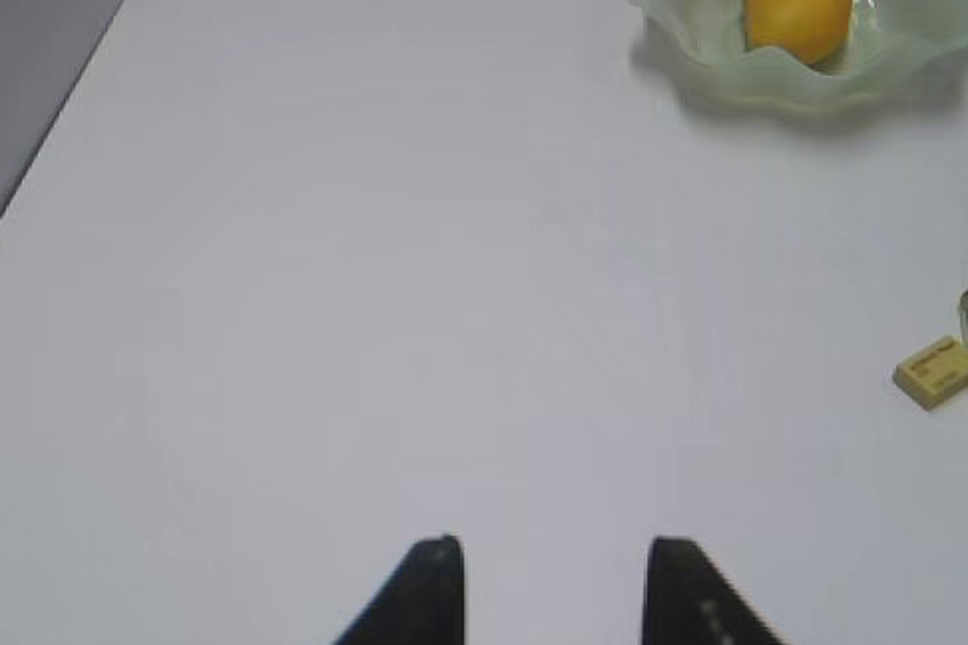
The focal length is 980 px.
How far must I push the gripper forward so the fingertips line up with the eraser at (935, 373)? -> Roughly 29.3 centimetres.
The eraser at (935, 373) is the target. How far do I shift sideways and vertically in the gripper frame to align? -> 17.1 centimetres right; 9.0 centimetres down.
